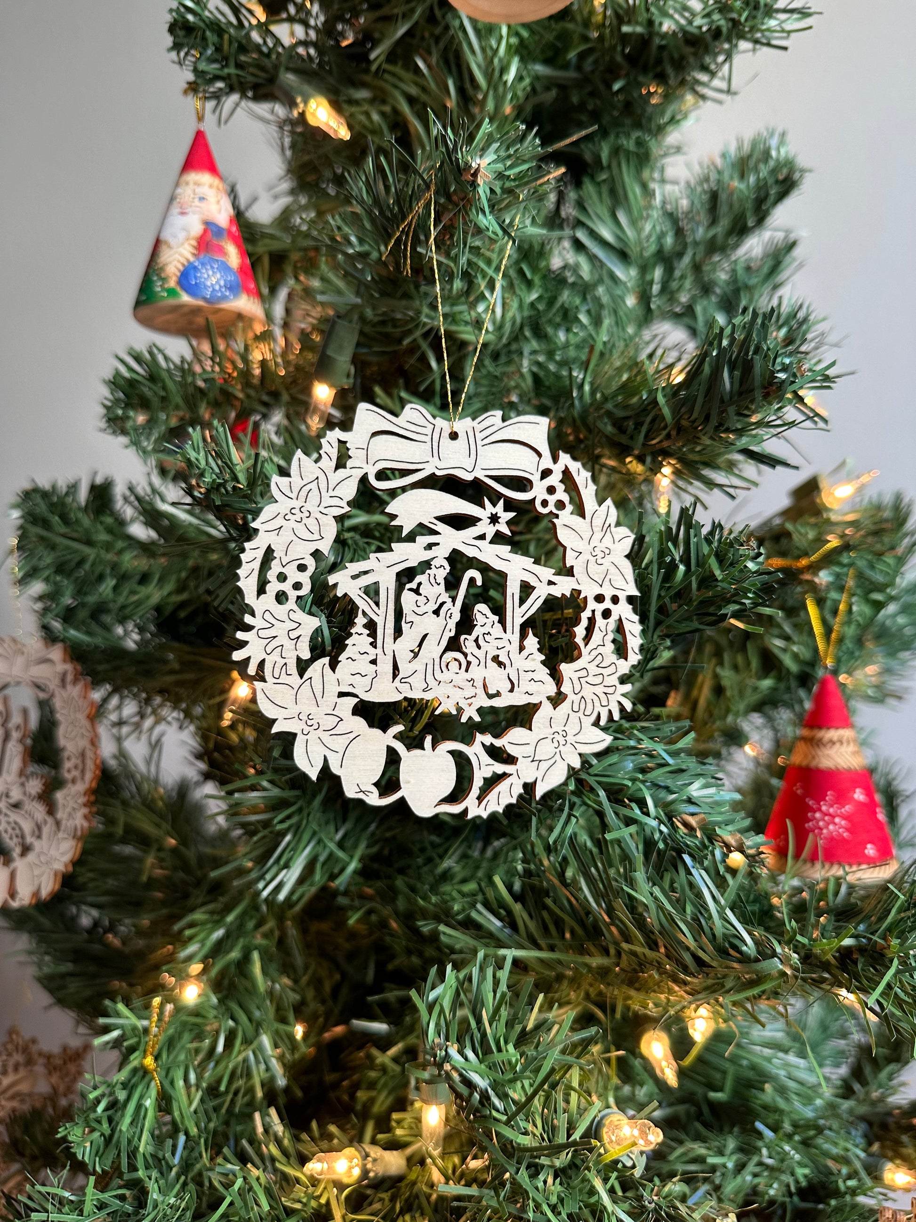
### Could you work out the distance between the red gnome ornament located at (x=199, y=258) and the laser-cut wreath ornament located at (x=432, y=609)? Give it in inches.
4.9

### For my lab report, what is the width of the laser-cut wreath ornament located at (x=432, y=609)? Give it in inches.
3.6

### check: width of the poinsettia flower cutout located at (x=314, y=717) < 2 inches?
yes

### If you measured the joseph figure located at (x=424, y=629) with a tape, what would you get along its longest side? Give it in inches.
1.3

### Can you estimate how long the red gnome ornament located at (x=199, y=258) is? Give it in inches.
2.2

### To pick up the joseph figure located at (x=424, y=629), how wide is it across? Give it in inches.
0.5

